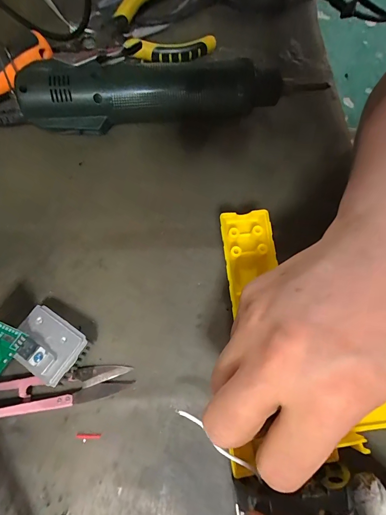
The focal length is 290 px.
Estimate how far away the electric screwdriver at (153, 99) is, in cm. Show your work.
Opposite edges: (15, 89), (328, 85)
Real size across the line of sight ≈ 25.7 cm
Apparent size = √((328 - 15)² + (89 - 85)²) = 313 px
Depth = focal length · real size / apparent size = 290 · 25.7 / 313 = 23.8 cm
